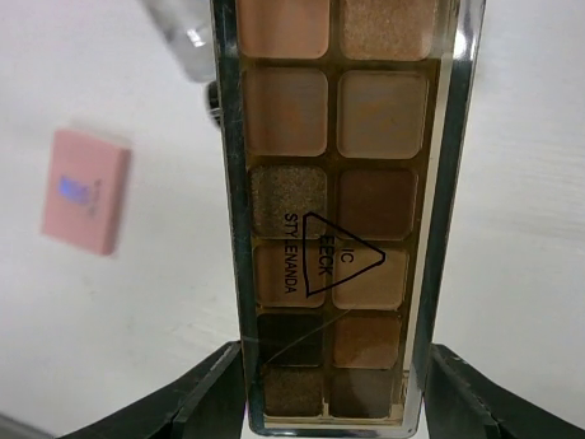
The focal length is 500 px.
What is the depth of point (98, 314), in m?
0.348
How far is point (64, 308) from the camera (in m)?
0.355
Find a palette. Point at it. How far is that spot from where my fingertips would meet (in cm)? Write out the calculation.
Where the fingertips would meet: pixel (334, 353), depth: about 14.9 cm
Palette: pixel (336, 71), depth: about 9.7 cm
Forward = object depth - fingertip depth = 9.7 - 14.9 = -5.2 cm
Right of the fingertips: about 0.0 cm
Down from the fingertips: about -6.2 cm
Distance = sqrt(forward^2 + right^2 + down^2) = sqrt((-5.2)^2 + 0.0^2 + (-6.2)^2) = 8.1 cm
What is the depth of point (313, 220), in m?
0.115
